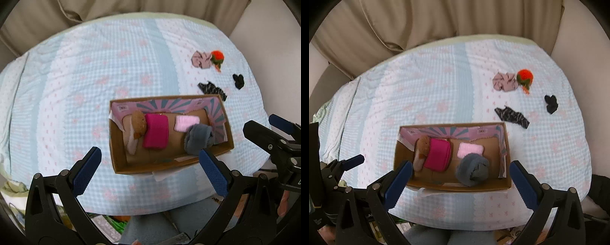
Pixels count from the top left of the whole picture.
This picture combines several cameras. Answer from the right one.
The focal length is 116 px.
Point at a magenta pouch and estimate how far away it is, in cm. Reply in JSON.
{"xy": [438, 154], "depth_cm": 34.1}
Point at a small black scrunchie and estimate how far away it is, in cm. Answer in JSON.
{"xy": [551, 103], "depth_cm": 33.9}
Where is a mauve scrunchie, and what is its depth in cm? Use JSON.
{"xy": [505, 81], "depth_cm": 39.9}
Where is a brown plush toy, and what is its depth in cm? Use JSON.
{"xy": [422, 145], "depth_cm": 34.9}
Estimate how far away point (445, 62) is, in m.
0.53
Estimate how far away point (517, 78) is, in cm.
40.1
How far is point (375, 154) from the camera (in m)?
0.41
